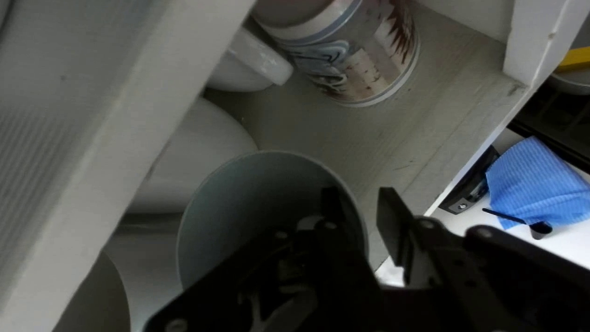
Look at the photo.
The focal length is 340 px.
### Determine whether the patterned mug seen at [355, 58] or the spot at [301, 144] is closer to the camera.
The patterned mug seen at [355, 58]

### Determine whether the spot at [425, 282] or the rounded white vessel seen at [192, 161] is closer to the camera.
The spot at [425, 282]

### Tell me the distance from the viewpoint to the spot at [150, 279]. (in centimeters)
18.5 centimeters

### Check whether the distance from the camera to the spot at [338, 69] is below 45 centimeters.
Yes

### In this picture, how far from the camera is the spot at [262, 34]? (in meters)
0.209 meters

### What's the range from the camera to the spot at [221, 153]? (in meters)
0.256 meters

